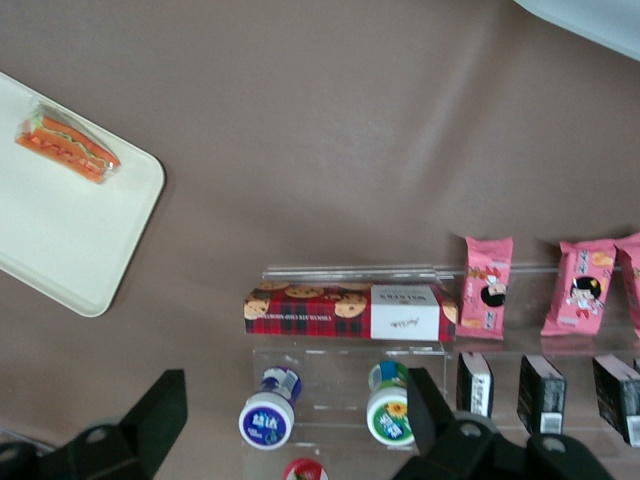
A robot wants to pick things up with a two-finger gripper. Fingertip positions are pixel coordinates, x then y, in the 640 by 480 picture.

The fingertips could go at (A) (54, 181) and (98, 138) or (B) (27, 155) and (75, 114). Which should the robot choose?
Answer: B

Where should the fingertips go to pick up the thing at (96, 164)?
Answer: [[26, 154], [76, 114]]

